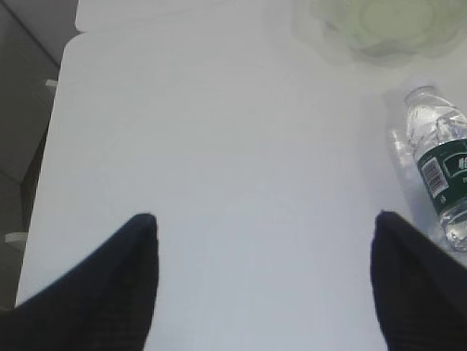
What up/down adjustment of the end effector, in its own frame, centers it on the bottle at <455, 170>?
10.5 cm down
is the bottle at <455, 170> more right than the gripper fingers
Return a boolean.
true
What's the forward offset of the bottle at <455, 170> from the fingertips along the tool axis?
25.4 cm
